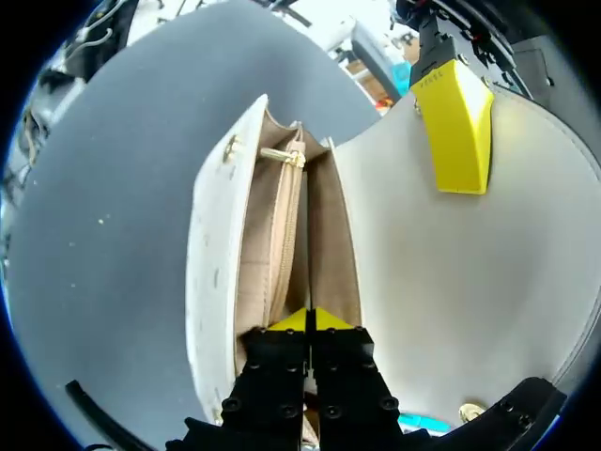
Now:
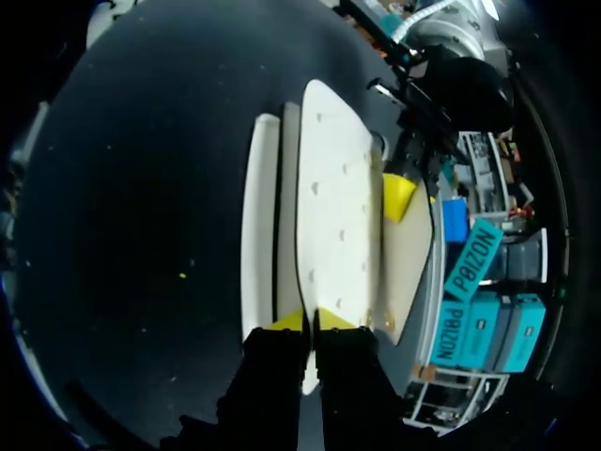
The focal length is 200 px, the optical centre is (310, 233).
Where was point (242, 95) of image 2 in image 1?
[178, 119]
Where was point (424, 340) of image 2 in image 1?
hidden
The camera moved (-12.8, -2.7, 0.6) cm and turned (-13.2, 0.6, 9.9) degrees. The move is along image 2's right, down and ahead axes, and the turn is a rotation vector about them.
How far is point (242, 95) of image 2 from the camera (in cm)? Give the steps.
Same point in image 1: (178, 119)
Lens distortion: too large to triangulate
Depth by eye ≈ 13.2 cm
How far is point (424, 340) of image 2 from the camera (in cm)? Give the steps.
Same point in image 1: hidden, so can't triangulate
Depth by eye ≈ 73.2 cm
